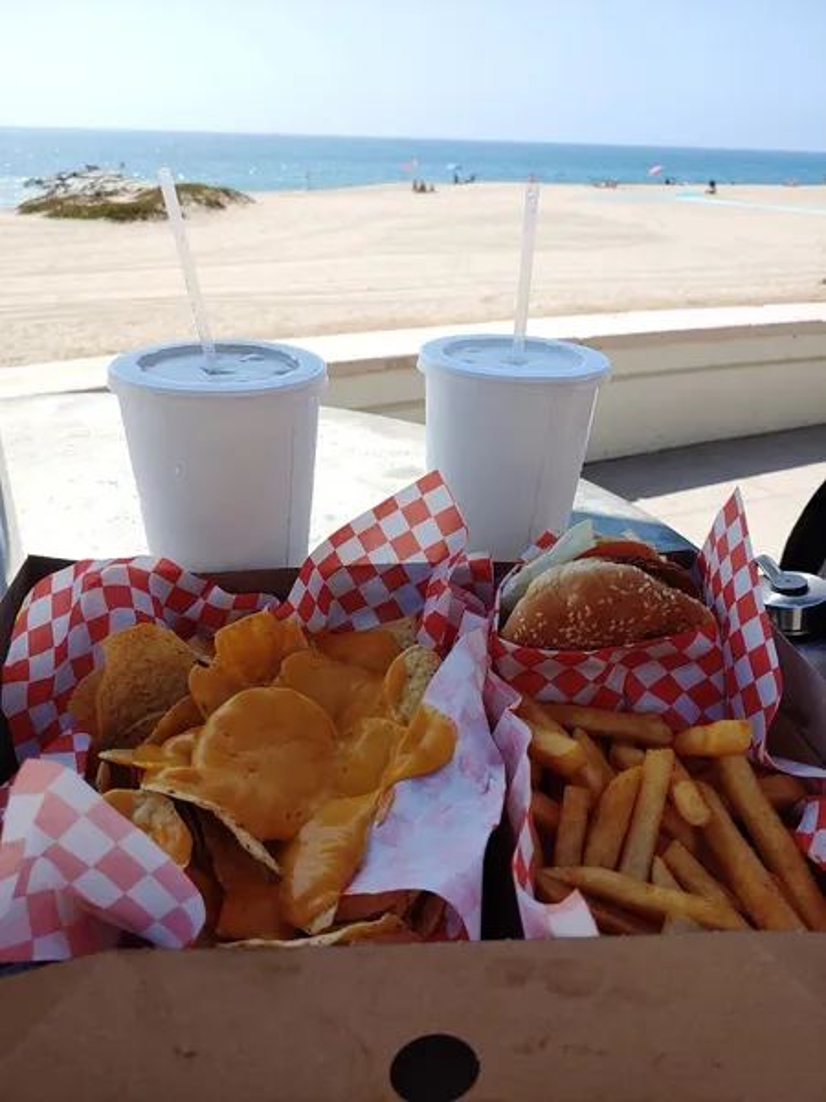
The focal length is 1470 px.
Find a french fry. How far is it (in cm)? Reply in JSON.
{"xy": [647, 897], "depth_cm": 54.4}
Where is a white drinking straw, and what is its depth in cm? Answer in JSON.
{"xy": [188, 270], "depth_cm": 68.7}
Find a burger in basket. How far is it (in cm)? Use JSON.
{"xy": [599, 595], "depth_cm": 61.9}
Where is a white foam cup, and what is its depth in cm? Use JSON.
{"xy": [223, 450], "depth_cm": 69.0}
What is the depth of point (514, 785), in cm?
56.7
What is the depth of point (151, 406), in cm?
68.1
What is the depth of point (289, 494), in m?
0.719
